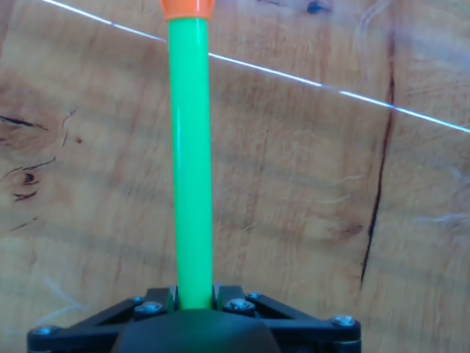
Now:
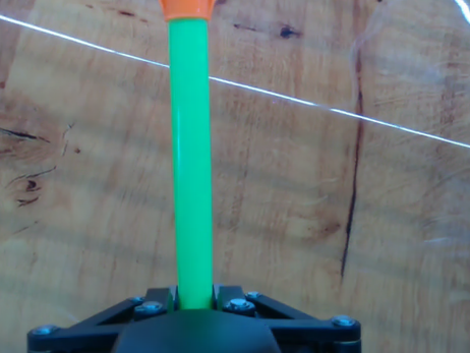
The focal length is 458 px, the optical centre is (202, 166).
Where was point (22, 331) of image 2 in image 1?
[22, 331]
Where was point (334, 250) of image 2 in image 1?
[354, 254]
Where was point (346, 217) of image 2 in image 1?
[369, 217]
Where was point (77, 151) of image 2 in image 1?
[79, 141]
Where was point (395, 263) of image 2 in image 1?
[418, 269]
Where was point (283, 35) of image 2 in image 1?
[310, 10]
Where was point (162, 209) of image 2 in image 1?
[171, 206]
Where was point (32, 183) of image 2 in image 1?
[29, 176]
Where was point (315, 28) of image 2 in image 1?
[346, 4]
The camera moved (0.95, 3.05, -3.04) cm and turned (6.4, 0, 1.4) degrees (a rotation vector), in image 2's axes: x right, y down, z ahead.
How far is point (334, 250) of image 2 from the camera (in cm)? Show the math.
Match in image 1: (354, 254)
Lens distortion: small
Corrected for the turn = (354, 254) rotated by (-6.4, 0, -1.4) degrees = (361, 305)
Disparity in y = 305 - 250 = 55 px
Pixels from centre = 305 - 166 = 139 px
Depth = (focal length * move down - pixels from centre * move ahead) / disparity = (458 * 3.05 - 139 * (-3.04)) / 55 = (1396.9 - (-422.56)) / 55 = 1819.46 / 55 = 33.1 cm
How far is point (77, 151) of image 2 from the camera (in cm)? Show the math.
Match in image 1: (79, 141)
Lens distortion: small
Corrected for the turn = (79, 141) rotated by (-6.4, 0, -1.4) degrees = (79, 195)
Disparity in y = 195 - 151 = 44 px
Pixels from centre = 195 - 166 = 29 px
Depth = (focal length * move down - pixels from centre * move ahead) / disparity = (458 * 3.05 - 29 * (-3.04)) / 44 = (1396.9 - (-88.16)) / 44 = 1485.06 / 44 = 33.8 cm
